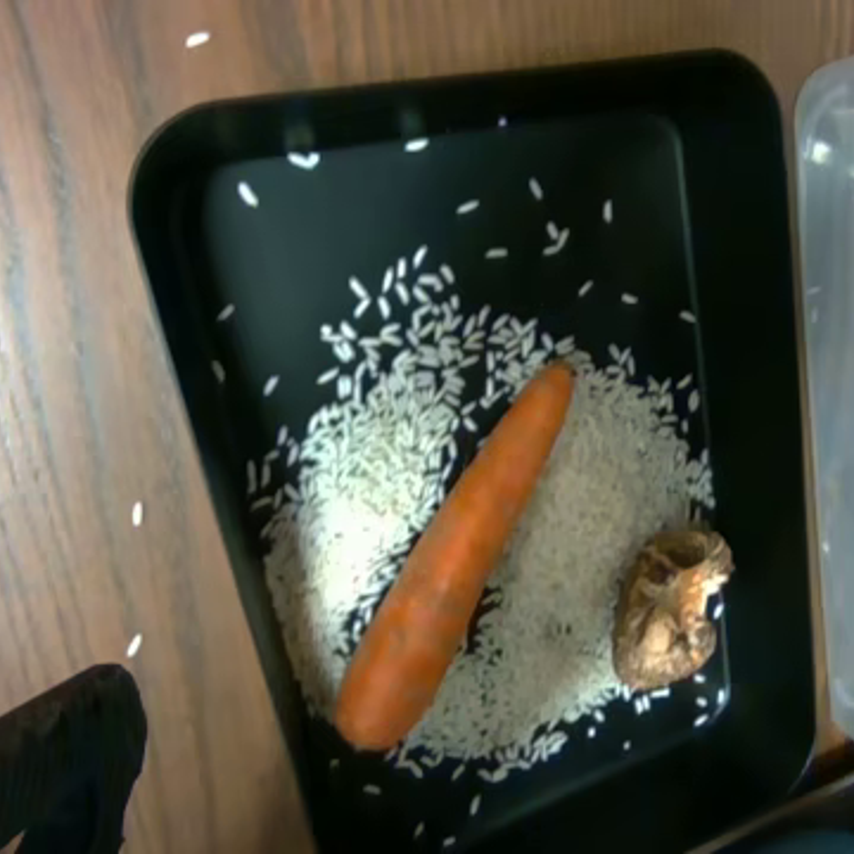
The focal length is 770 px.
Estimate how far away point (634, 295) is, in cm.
26.7
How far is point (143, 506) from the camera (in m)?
0.221
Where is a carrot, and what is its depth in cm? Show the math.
Position in the image: (416, 632)
Opposite edges: (358, 747), (549, 366)
Size in pixels = √((549 - 358)² + (747 - 366)²) = 426 px
Physical size ≈ 13.3 cm
Distance from the camera = focal length · physical size / size in pixels = 770 · 13.3 / 426 = 24.0 cm
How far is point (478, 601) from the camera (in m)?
0.247
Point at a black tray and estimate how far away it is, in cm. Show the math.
Position in the image: (648, 134)
Opposite edges: (215, 499), (800, 440)
Size in pixels = √((800 - 215)² + (499 - 440)²) = 588 px
Physical size ≈ 19.1 cm
Distance from the camera = focal length · physical size / size in pixels = 770 · 19.1 / 588 = 25.0 cm
